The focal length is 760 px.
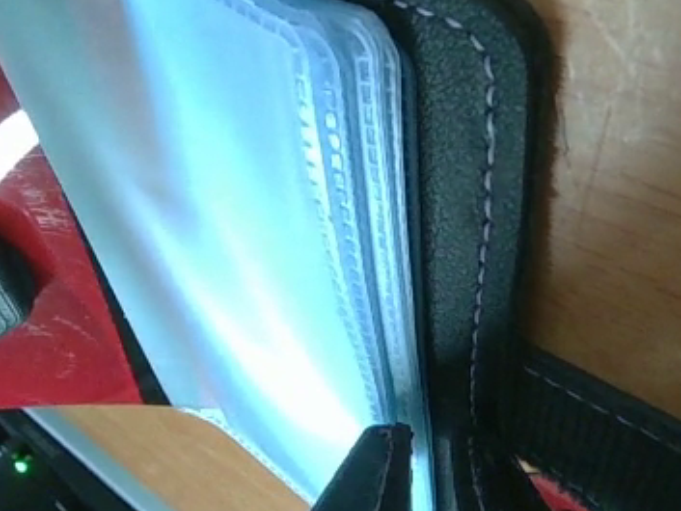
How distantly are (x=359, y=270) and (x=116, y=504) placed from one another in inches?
14.50

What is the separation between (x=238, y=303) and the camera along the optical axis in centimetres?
10.6

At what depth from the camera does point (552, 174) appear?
0.064 m

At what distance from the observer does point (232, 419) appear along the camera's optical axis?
136mm

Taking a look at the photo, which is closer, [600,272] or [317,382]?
[600,272]

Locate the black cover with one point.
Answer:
(462,124)

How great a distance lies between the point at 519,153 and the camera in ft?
0.202

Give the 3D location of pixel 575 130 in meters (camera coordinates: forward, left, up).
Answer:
(0.059, -0.019, 0.010)

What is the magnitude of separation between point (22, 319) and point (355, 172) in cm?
7.4

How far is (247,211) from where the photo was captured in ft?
0.291

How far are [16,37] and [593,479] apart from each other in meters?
0.084

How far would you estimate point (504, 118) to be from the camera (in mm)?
60

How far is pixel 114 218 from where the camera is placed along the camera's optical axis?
11.2 centimetres

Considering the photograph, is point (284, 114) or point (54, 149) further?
point (54, 149)

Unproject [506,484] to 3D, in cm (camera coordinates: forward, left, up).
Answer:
(7.4, -1.6, -2.2)

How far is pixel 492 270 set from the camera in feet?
0.235

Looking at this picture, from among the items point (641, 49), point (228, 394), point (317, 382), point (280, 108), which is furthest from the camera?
point (228, 394)

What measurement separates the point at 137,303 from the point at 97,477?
0.324 m
